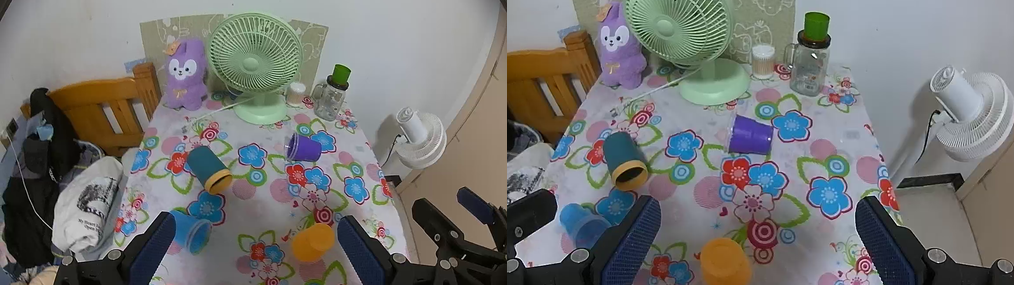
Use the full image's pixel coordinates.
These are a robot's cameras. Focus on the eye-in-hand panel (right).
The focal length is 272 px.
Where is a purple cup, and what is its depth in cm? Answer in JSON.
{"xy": [750, 134], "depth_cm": 47.0}
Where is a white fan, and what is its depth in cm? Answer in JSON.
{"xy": [970, 114], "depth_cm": 58.4}
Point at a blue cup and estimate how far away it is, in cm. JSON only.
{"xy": [582, 224], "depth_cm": 31.7}
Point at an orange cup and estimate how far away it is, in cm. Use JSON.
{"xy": [725, 265], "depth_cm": 28.8}
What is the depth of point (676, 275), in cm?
34.5
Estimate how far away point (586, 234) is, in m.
0.369
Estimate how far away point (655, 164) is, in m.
0.488
